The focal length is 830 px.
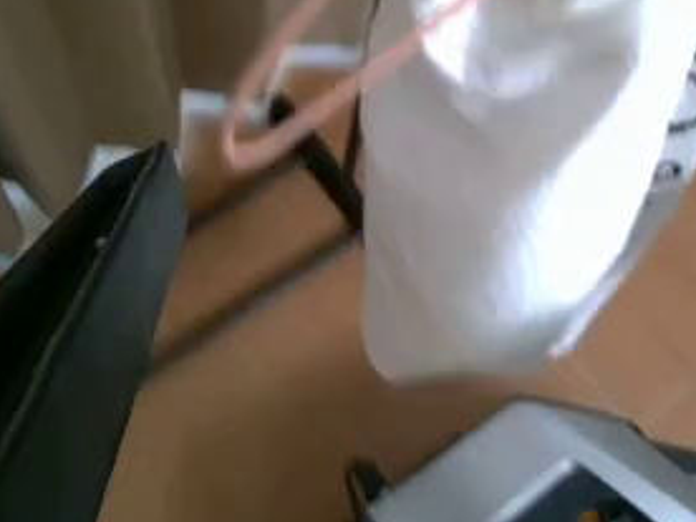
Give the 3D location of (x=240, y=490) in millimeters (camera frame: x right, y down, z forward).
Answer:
(-142, 310, 1160)

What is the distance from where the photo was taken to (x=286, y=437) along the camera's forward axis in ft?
3.910

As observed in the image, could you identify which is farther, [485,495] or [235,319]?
[235,319]

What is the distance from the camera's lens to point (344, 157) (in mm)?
1356

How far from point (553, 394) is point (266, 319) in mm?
449

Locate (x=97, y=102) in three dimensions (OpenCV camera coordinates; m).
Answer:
(-0.336, -0.216, 1.133)

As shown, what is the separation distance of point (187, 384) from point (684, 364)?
76.6 centimetres

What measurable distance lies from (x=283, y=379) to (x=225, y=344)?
101mm

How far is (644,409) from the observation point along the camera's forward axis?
124.5cm

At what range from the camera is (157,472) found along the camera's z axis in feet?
3.814

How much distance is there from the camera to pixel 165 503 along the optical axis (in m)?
1.148

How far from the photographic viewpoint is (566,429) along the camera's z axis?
3.193 ft

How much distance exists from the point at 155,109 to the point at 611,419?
2.399 ft

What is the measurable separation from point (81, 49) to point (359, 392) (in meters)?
0.601

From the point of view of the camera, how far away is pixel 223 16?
1096 millimetres

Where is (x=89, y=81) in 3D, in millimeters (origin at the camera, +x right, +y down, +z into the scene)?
(-332, -234, 1086)

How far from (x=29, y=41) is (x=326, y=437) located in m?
0.647

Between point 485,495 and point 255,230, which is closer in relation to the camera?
point 485,495

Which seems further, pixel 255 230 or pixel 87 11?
pixel 255 230

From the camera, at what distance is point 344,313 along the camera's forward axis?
127.4cm

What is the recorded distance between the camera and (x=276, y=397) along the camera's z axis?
1215 mm
